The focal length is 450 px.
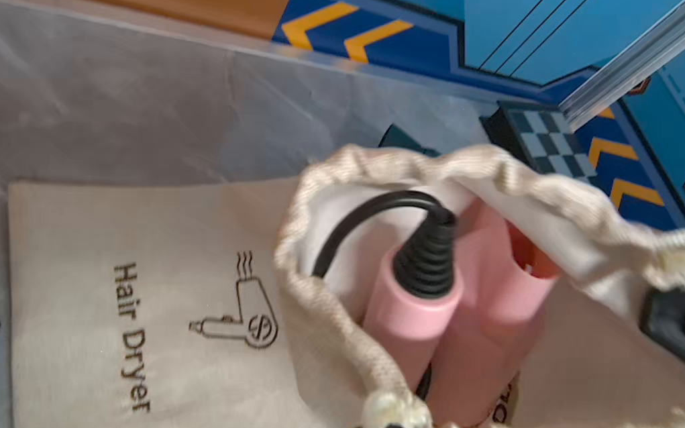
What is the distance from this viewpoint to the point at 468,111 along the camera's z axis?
0.623 m

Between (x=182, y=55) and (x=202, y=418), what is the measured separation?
0.297m

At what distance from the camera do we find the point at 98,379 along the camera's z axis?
29.1cm

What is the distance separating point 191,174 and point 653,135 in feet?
2.382

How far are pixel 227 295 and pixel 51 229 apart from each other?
118 mm

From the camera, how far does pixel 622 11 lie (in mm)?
624

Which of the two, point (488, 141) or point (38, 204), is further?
point (488, 141)

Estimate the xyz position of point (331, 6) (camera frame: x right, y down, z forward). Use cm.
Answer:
(-1.0, -22.0, 50.4)

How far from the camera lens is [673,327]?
0.137 metres

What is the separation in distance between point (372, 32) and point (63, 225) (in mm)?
390

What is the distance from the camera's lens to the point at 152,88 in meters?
0.400

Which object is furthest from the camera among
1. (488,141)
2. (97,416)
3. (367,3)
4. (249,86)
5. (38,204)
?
(488,141)

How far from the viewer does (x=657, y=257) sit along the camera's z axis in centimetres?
13.6

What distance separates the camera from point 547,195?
0.142m

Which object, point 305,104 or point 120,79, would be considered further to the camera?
point 305,104

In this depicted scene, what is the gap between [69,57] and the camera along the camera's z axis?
0.378 metres

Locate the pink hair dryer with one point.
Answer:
[484, 316]

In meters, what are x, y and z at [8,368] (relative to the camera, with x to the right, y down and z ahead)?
(-0.186, 0.081, 0.275)
